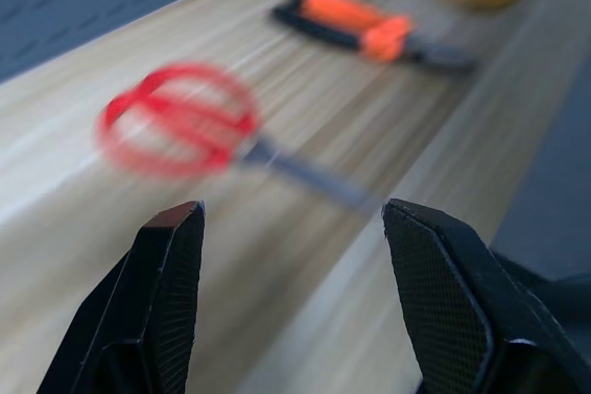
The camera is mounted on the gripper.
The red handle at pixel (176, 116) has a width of 9.7 cm.
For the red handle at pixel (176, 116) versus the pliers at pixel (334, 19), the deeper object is the pliers.
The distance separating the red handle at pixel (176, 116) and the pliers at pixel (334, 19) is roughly 16.1 cm.
